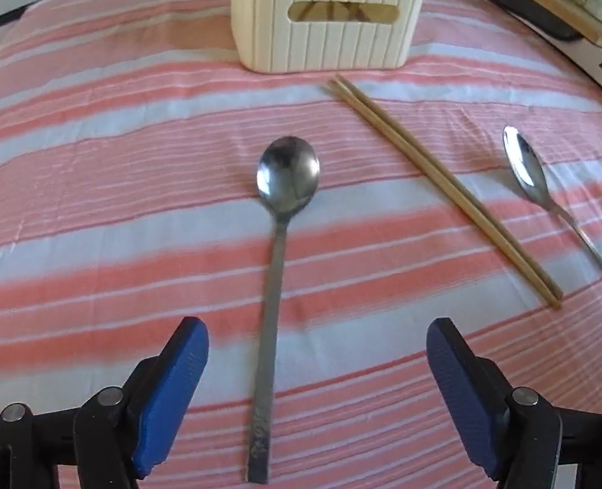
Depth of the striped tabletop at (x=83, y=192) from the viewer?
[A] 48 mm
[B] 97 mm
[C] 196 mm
C

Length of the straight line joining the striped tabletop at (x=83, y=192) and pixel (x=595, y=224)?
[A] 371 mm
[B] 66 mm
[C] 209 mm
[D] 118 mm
A

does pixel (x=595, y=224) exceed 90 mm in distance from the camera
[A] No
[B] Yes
B

